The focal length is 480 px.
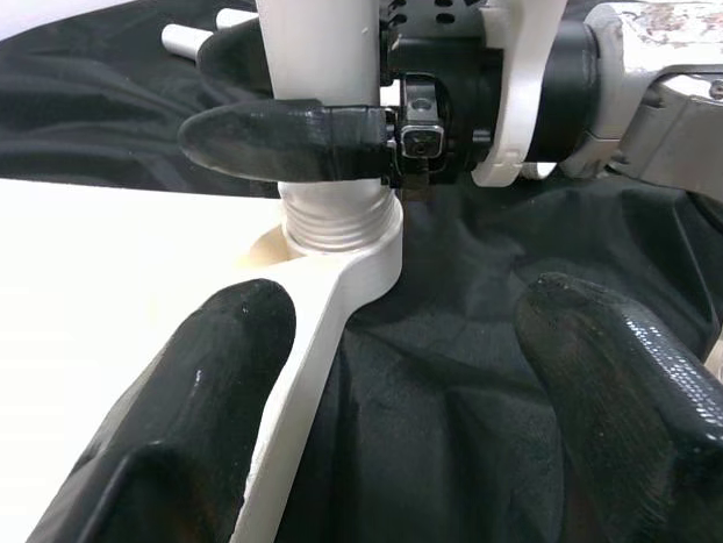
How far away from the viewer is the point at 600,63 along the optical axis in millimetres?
141

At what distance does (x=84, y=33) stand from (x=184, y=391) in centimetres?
53.8

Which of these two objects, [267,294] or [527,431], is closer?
[267,294]

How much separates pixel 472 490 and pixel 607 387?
14.4 cm

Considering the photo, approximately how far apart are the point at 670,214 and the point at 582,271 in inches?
2.49

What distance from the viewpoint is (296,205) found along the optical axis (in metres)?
0.211

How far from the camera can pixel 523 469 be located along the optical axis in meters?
0.193

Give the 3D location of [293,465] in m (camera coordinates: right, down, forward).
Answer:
(-0.027, 0.076, 0.184)

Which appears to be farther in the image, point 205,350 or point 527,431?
point 527,431

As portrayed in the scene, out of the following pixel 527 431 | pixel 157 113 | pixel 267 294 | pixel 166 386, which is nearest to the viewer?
pixel 166 386

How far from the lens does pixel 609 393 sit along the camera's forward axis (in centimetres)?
6.6

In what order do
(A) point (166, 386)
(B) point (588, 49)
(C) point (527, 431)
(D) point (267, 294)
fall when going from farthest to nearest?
(C) point (527, 431) > (B) point (588, 49) > (D) point (267, 294) > (A) point (166, 386)

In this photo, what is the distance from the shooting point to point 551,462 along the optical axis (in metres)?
0.193

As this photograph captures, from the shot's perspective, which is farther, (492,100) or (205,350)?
(492,100)

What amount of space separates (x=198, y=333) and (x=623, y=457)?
0.208 ft

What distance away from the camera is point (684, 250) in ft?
0.871

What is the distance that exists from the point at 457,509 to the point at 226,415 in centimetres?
15.4

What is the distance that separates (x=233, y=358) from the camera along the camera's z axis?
2.75 inches

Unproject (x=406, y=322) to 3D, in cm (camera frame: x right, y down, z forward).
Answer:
(2.3, 2.7, 24.8)

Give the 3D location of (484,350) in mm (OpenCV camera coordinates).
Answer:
(60, 39, 232)

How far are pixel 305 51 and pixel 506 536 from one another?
0.188 metres

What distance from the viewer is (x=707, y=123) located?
0.133 meters

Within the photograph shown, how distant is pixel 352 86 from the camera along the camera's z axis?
0.159m
